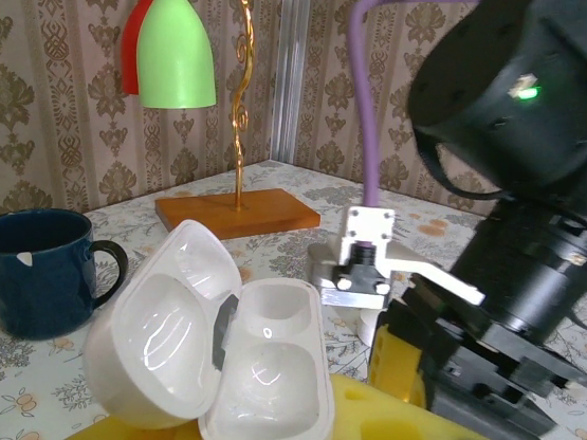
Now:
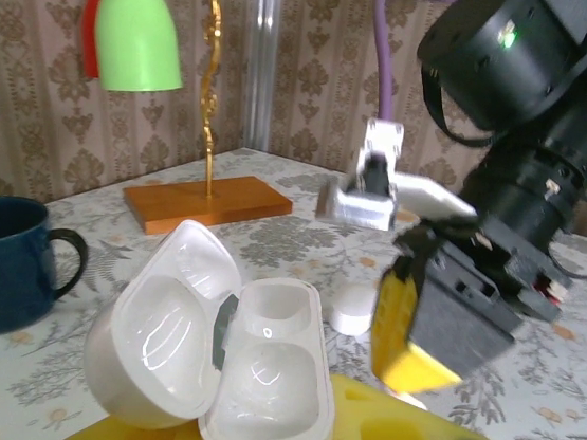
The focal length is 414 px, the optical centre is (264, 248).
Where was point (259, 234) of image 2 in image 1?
[287, 246]
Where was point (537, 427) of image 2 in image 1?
out of view
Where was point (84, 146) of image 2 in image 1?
[118, 159]
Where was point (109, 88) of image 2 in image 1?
[148, 105]
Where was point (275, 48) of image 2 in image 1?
[302, 62]
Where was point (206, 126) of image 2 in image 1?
[237, 140]
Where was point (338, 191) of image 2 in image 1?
moved
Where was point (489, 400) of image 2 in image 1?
hidden
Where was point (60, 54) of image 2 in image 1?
[100, 72]
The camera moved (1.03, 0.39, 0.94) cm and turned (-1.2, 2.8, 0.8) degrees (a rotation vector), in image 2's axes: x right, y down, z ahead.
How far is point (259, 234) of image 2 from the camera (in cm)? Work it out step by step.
Same point in image 1: (287, 246)
Lens distortion: small
With the camera's turn undone = (287, 246) rotated by (1.2, -2.8, -0.8) degrees = (267, 237)
Parallax in x = 267 − 259 = 8 px, too small to triangulate
Depth ≈ 53.1 cm
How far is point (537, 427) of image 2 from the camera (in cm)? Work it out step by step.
Same point in image 1: out of view, so can't triangulate
Depth ≈ 29.1 cm
